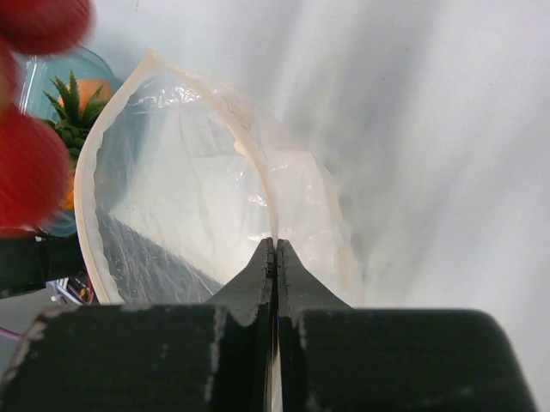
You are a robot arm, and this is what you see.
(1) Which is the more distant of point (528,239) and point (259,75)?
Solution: point (259,75)
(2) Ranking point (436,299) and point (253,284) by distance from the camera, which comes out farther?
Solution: point (436,299)
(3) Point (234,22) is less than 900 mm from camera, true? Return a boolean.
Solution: true
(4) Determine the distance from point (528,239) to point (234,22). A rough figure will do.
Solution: 392 mm
